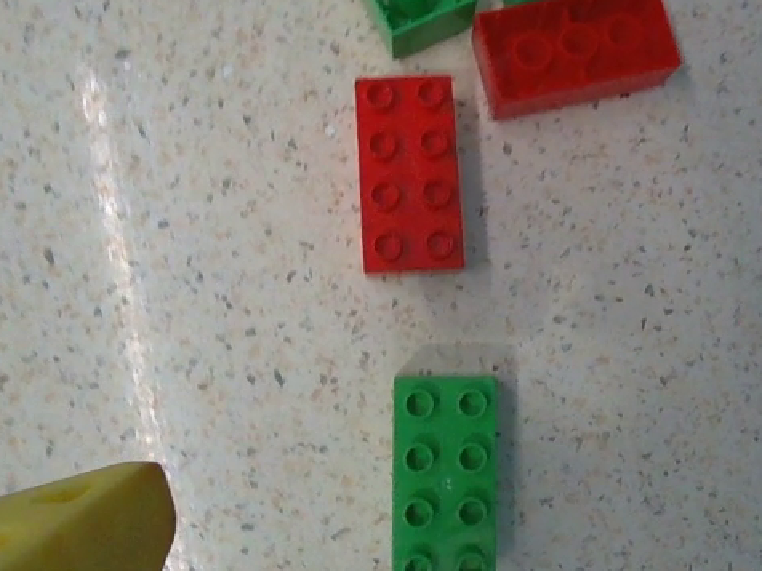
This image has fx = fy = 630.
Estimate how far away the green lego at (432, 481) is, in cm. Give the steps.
True span ≈ 3.1 cm
Endpoints: (392, 481), (496, 481)
Span in pixels = 496 - 392 = 104 px
Depth = focal length × true span / span in pixels = 630 × 3.1 / 104 = 18.8 cm
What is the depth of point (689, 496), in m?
0.21
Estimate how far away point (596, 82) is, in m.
0.21
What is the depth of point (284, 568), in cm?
20.0
